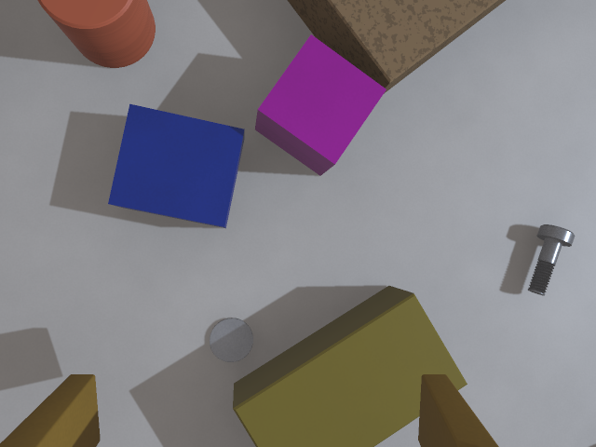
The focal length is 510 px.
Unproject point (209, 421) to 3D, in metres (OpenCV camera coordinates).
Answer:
(-0.039, 0.087, 0.226)

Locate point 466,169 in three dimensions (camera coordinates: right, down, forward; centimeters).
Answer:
(8.0, -2.6, 24.3)

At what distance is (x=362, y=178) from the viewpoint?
0.24 metres

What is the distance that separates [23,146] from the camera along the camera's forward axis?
0.723 ft

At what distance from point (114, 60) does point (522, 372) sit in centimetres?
23.3

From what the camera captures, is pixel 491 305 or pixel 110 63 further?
pixel 491 305

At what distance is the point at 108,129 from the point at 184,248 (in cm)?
6.2

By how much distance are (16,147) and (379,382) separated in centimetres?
18.1

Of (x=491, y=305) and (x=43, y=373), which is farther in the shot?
(x=491, y=305)

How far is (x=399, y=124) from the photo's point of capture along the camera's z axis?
9.44 inches

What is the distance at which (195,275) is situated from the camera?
227mm

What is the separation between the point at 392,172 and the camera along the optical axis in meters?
0.24

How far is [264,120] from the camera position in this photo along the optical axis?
0.20m

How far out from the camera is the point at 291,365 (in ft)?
0.66

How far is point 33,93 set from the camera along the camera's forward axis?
0.22 m

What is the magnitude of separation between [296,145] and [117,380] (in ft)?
0.42

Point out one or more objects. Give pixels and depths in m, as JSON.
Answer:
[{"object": "cube", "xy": [318, 106], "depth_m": 0.198}, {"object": "cylinder", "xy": [105, 28], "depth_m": 0.186}, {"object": "bolt", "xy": [548, 255], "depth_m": 0.234}, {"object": "block", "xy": [346, 378], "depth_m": 0.197}]
